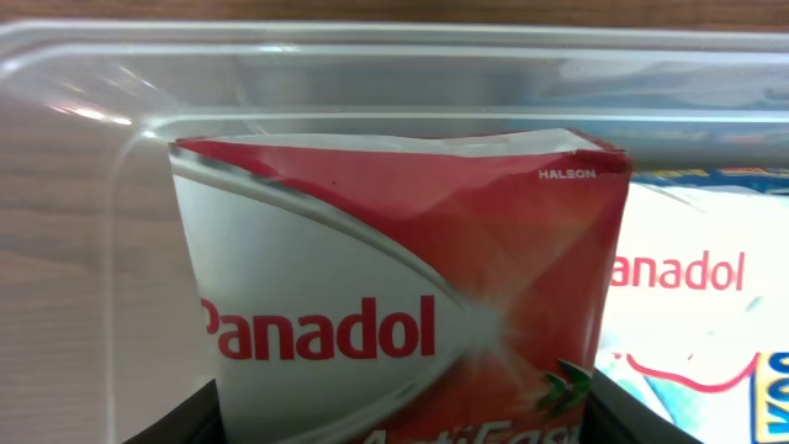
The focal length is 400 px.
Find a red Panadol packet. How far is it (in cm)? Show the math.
Location: (403, 257)
Edges: (201, 292), (606, 285)
Apparent span = √((606 - 201)² + (292 - 285)²) = 405 px
Actual span ≈ 6.3 cm
Distance = focal length × actual span / apparent span = 400 × 6.3 / 405 = 6.2 cm
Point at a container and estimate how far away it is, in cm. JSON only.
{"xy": [116, 86], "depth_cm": 15.5}
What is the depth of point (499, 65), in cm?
16.7
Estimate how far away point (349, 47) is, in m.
0.162
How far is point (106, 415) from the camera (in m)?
0.156
